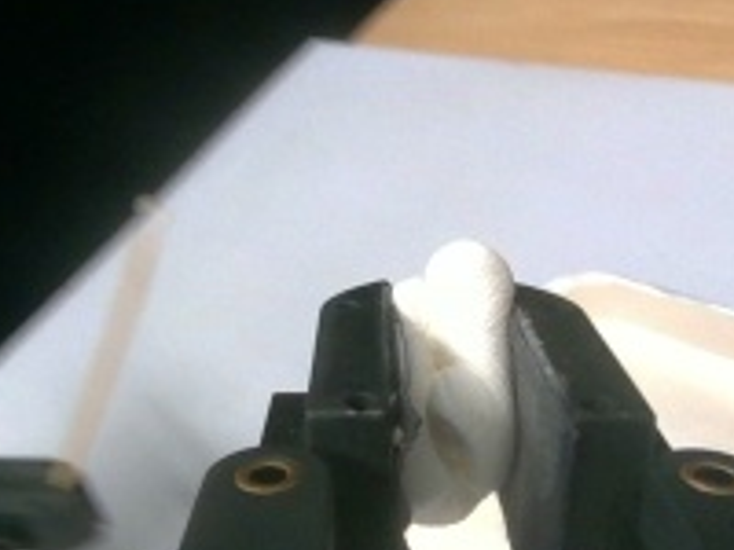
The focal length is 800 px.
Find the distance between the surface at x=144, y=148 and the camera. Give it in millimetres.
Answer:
1168
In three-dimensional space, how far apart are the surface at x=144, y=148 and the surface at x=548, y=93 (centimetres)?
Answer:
86.5
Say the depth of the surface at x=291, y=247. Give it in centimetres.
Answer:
43.7
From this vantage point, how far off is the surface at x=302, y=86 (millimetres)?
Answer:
565
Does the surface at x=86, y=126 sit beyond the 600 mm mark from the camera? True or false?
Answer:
true
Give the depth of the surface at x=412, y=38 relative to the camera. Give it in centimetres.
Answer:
57.2
